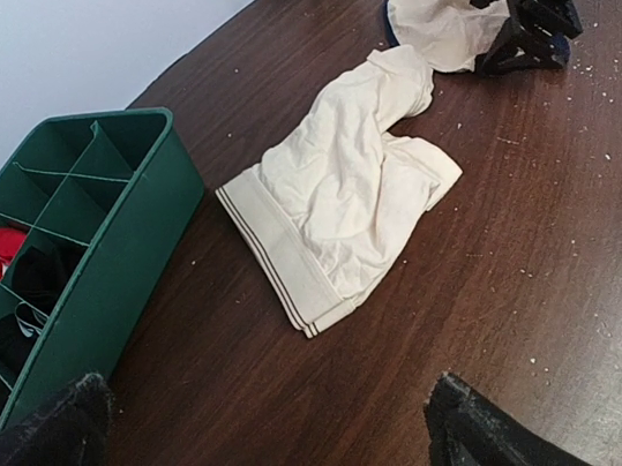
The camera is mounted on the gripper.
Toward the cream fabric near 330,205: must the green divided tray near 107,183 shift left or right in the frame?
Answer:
right
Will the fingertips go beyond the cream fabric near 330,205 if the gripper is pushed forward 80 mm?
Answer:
no
